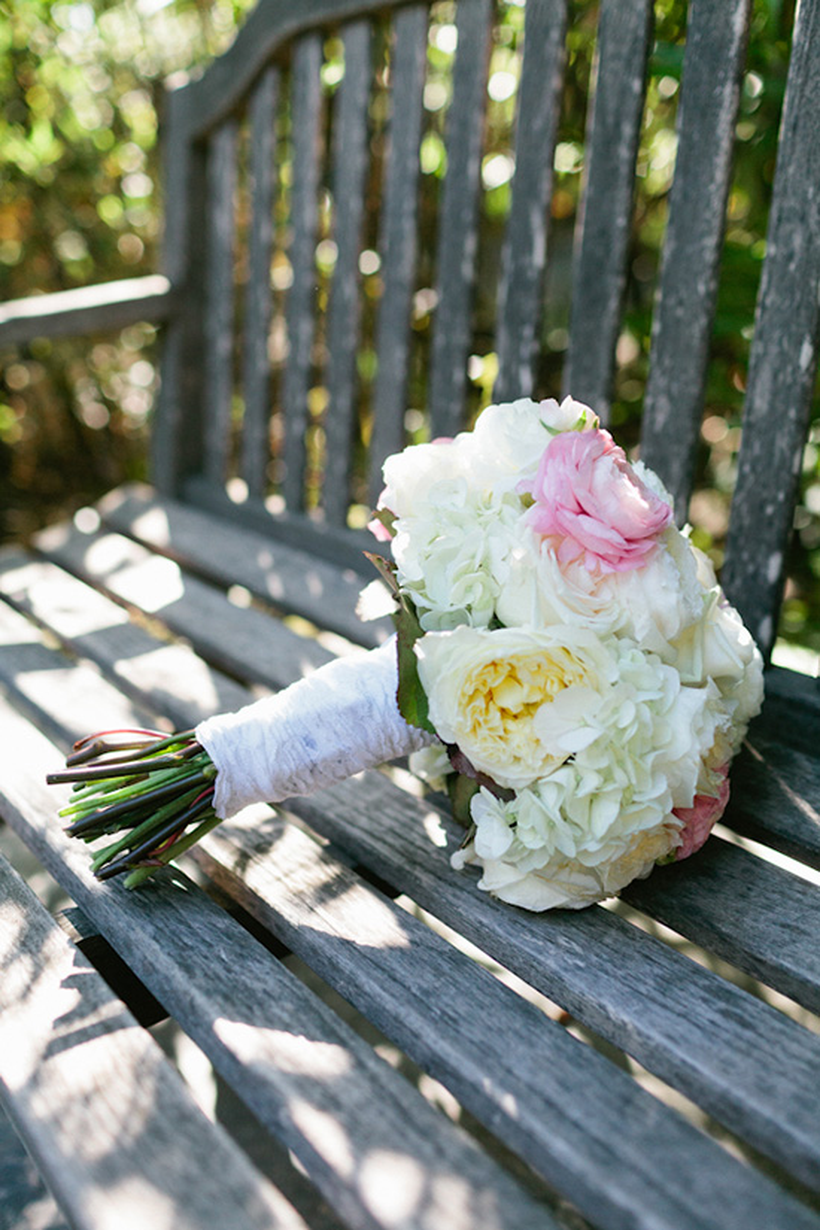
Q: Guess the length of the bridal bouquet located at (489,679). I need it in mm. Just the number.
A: 319
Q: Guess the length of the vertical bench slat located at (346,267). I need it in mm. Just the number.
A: 374
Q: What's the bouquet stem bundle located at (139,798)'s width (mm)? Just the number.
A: 69
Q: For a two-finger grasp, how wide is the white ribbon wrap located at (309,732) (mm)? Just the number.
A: 53
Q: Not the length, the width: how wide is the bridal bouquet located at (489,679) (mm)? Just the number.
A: 224
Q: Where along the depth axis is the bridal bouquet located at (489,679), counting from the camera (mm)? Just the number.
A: 677
